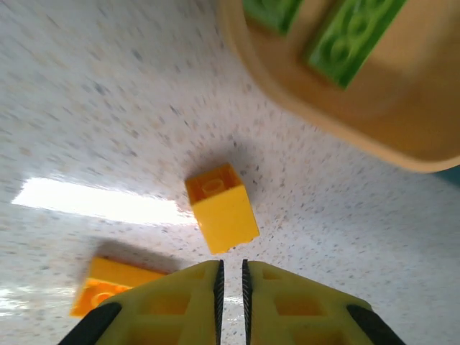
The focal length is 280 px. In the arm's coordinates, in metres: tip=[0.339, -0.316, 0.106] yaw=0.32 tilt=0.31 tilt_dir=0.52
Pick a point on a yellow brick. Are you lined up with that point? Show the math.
Yellow brick: pixel (221, 208)
Where the gripper would land: (189, 170)
Error right in the image ≈ 0.012 m
Error up in the image ≈ -0.012 m
Image right, in the arm's axes = (cos(yaw), sin(yaw)) = (cos(0.32), sin(0.32)) = (0.949, 0.315)
Image up, in the arm's axes = (-sin(yaw), cos(yaw)) = (-0.315, 0.949)
Move = error right × image right + error up × image up = 0.012 × (0.949, 0.315) + (-0.012) × (-0.315, 0.949) = (0.015, -0.008) m
New position = tip + move = (0.339, -0.316) + (0.015, -0.008) = (0.354, -0.324) m
Distance to move = √(0.015² + (-0.008)²) = 0.017 m
Lined up (within 0.02 m)? 0.017 < 0.02, so yes
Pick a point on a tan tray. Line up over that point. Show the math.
Tan tray: pixel (302, 108)
Where the gripper would land: (189, 170)
Error right in the image ≈ 0.036 m
Error up in the image ≈ 0.047 m
Image right, in the arm's axes = (cos(yaw), sin(yaw)) = (cos(0.32), sin(0.32)) = (0.949, 0.315)
Image up, in the arm's axes = (-sin(yaw), cos(yaw)) = (-0.315, 0.949)
Move = error right × image right + error up × image up = 0.036 × (0.949, 0.315) + 0.047 × (-0.315, 0.949) = (0.019, 0.056) m
New position = tip + move = (0.339, -0.316) + (0.019, 0.056) = (0.358, -0.260) m
Distance to move = √(0.019² + 0.056²) = 0.059 m
Lined up before the move (within 0.02 m)? 0.059 ≥ 0.02, so no
